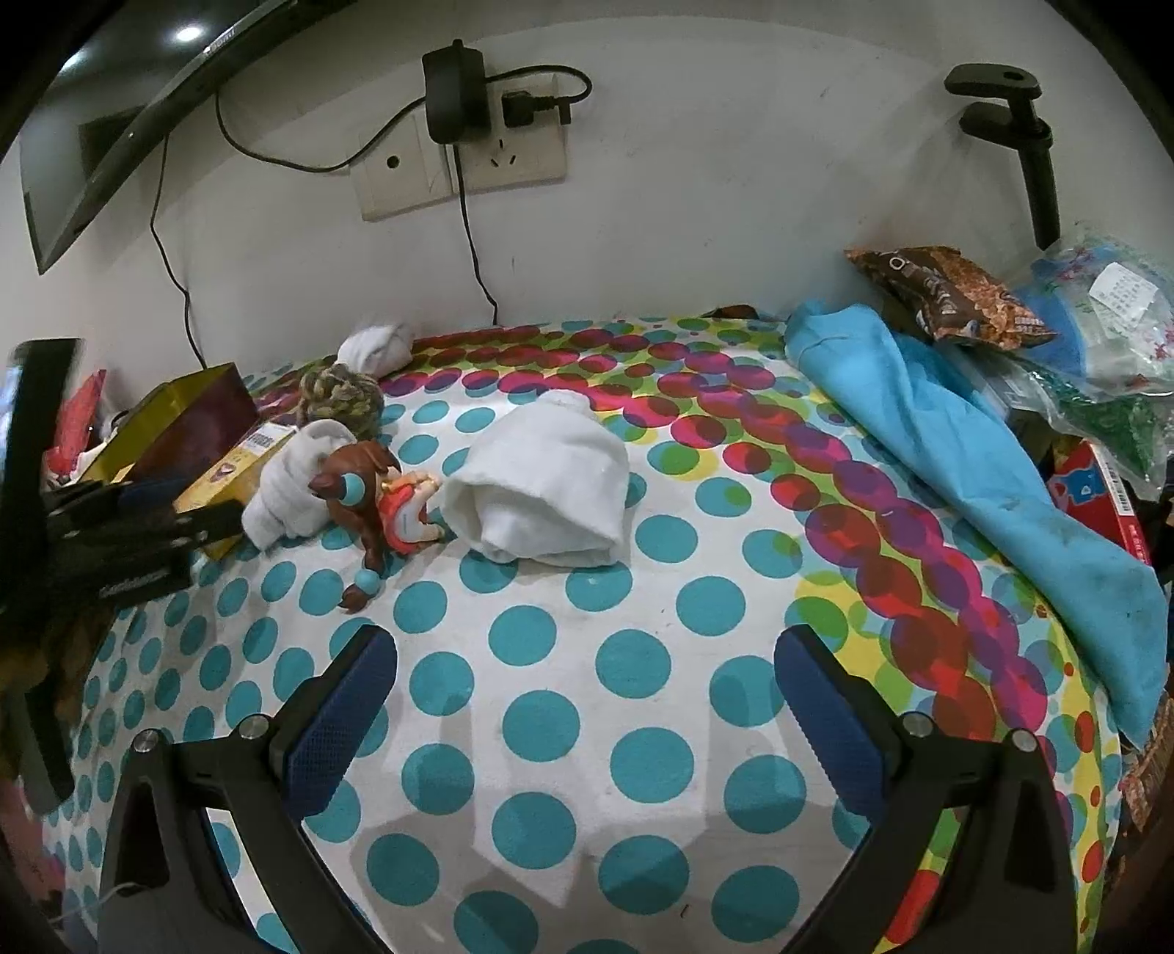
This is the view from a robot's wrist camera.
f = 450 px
> Can the hand, opened 9 cm, get around the folded white towel?
yes
> Estimate the camera's range to the dotted tablecloth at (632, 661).
about 14.3 cm
> which one closer to camera, the box or the blue cloth?
the blue cloth
> The folded white towel is how far from the camera?
about 14.7 cm
